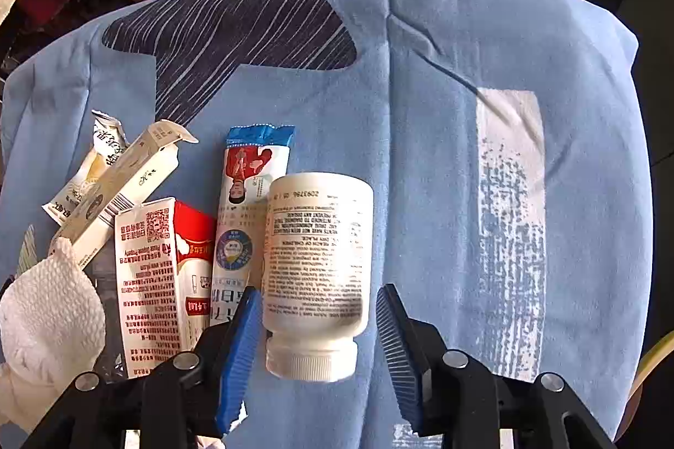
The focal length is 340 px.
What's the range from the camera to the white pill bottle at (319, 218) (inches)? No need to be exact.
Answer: roughly 5 inches
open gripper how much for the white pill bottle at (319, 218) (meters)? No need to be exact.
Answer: roughly 0.04 meters
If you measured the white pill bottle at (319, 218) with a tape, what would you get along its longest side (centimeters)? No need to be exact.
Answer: roughly 8 centimeters
